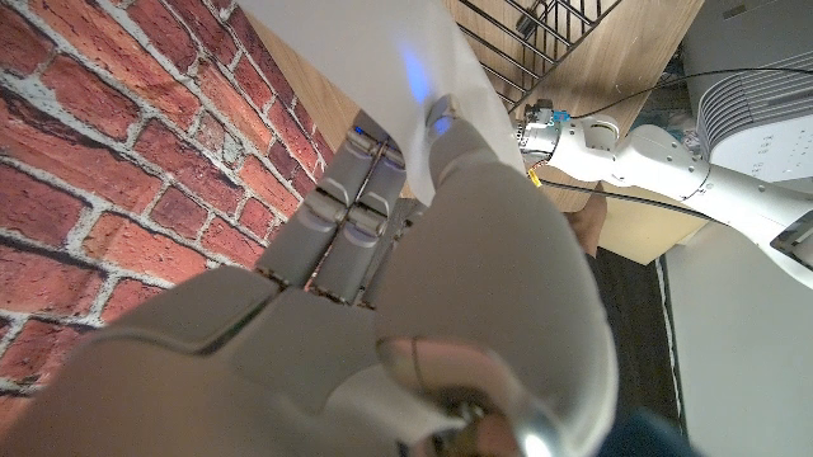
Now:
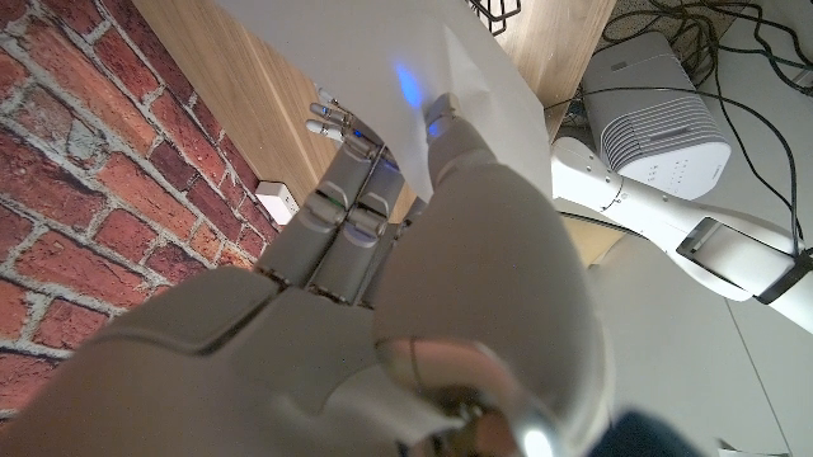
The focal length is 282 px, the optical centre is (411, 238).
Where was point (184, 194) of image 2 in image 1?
[290, 183]
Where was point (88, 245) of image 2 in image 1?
[235, 226]
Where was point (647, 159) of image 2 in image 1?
[759, 128]
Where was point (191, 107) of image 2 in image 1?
[292, 108]
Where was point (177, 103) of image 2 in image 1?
[284, 107]
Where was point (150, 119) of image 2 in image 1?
[267, 124]
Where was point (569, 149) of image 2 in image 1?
[648, 137]
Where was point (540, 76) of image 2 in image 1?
[621, 60]
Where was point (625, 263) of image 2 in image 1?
[720, 244]
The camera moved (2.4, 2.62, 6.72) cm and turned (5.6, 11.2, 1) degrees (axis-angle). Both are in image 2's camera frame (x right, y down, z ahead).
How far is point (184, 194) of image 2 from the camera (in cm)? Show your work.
In image 1: (290, 183)
Lens distortion: small
Corrected for the turn = (290, 183) rotated by (-5.6, -11.2, -1) degrees = (219, 210)
Shift in x = 219 − 184 = 35 px
Pixels from centre = 219 − 411 = -192 px
Depth = (focal length × move right − pixels from centre × move ahead) ÷ shift = (282 × 2.4 − (-192) × 6.72) ÷ 35 = (676.8 − (-1290.24)) ÷ 35 = 1967.04 ÷ 35 = 56.2 cm
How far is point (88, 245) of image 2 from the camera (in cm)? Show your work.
In image 1: (235, 226)
Lens distortion: small
Corrected for the turn = (235, 226) rotated by (-5.6, -11.2, -1) degrees = (146, 258)
Shift in x = 146 − 88 = 58 px
Pixels from centre = 146 − 411 = -265 px
Depth = (focal length × move right − pixels from centre × move ahead) ÷ shift = (282 × 2.4 − (-265) × 6.72) ÷ 58 = (676.8 − (-1780.8)) ÷ 58 = 2457.6 ÷ 58 = 42.4 cm
